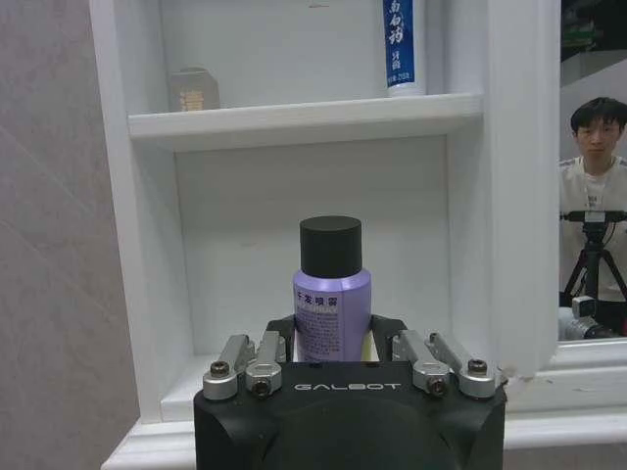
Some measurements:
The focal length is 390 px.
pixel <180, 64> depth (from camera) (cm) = 35
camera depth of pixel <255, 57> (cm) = 34
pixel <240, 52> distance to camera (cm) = 34
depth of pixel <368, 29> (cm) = 34
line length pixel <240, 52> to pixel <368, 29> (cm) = 12
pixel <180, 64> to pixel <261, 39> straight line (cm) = 8
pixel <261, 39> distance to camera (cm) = 34
